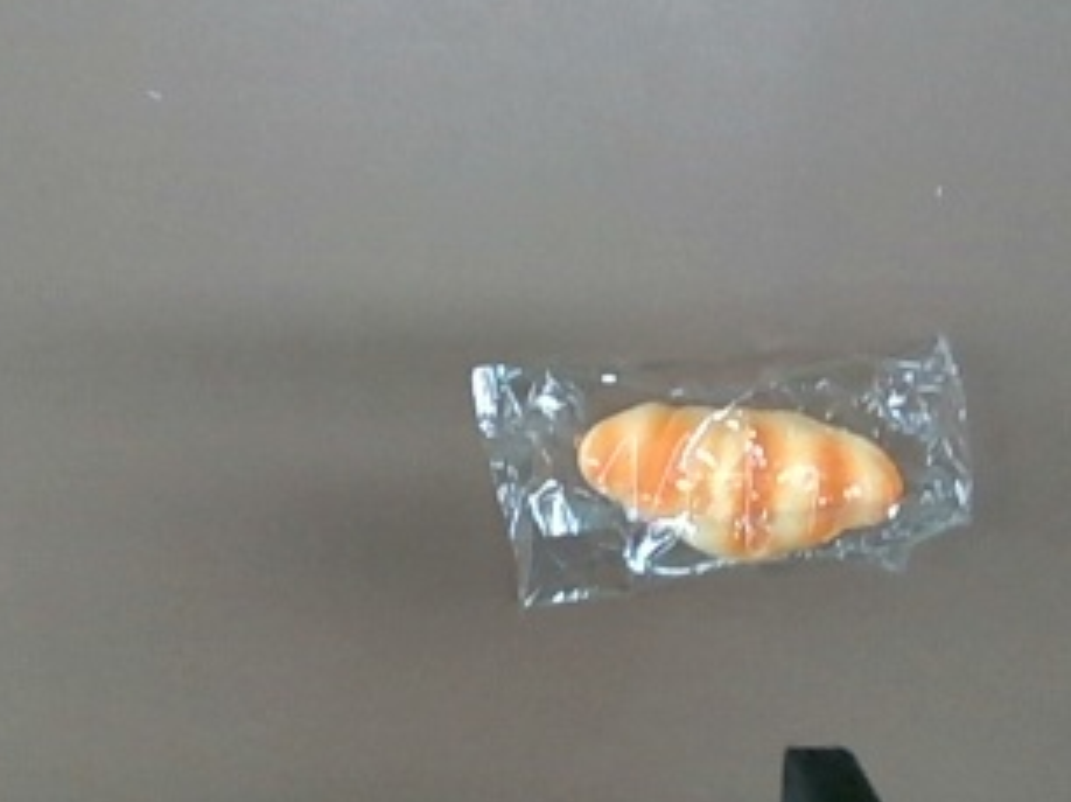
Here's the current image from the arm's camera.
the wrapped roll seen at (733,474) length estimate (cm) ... 13.2
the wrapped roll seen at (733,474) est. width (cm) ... 6.3
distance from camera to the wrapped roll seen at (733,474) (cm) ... 55.0
